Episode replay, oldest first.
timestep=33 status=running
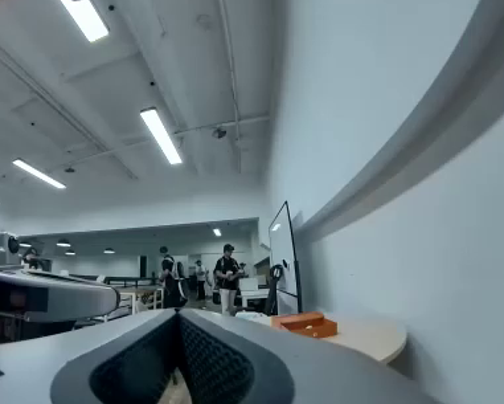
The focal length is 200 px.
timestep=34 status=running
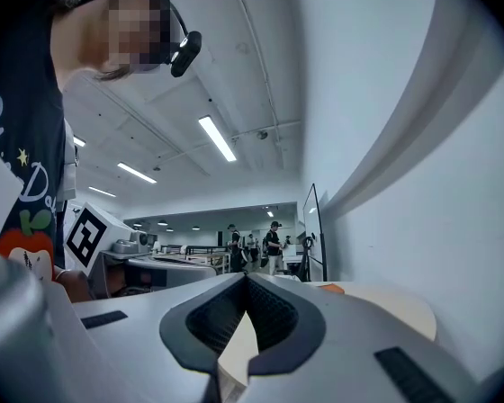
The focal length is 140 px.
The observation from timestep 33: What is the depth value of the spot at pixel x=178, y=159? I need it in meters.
Approx. 2.90 m
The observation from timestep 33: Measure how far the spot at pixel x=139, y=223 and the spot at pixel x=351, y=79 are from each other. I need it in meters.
Approx. 4.18 m
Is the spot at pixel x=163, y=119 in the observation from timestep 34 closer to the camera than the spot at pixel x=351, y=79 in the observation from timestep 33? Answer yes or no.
No
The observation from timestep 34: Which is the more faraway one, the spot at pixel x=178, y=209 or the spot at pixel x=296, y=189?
The spot at pixel x=178, y=209
